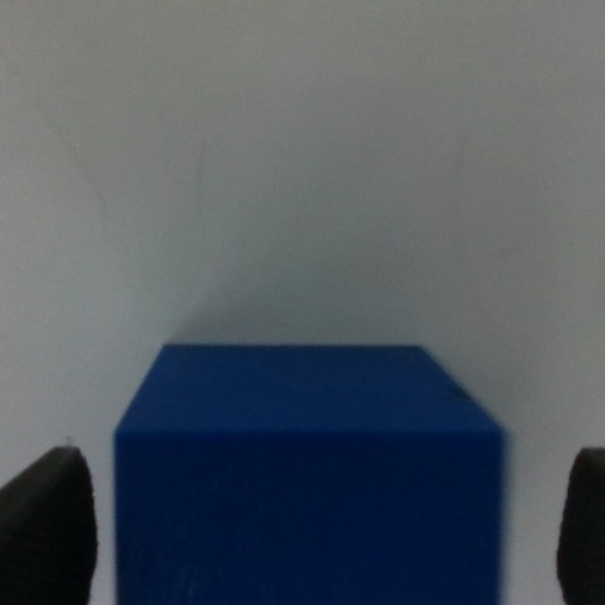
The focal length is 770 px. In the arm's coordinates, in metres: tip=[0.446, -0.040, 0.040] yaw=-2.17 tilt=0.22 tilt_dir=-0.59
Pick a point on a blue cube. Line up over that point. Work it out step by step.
Blue cube: at (311, 485)
Going straight down, the gripper lands at: (328, 509)
Gap right in the picture: about -0.003 m
Gap up in the picture: about 0.013 m
Picture right, in the arm's axes = (cos(yaw), sin(yaw)) = (cos(-2.17), sin(-2.17)) = (-0.564, -0.826)
Picture up, in the arm's axes = (-sin(yaw), cos(yaw)) = (0.826, -0.564)
Move = gap right * picture right + gap up * picture up = -0.003 * (-0.564, -0.826) + 0.013 * (0.826, -0.564) = (0.012, -0.005) m
Goal = tip + move = (0.446, -0.040) + (0.012, -0.005) = (0.458, -0.045) m
Distance to move = sqrt(0.012^2 + (-0.005)^2) = 0.013 m
Lined up before the move (within 0.02 m)? 0.013 < 0.02, so yes
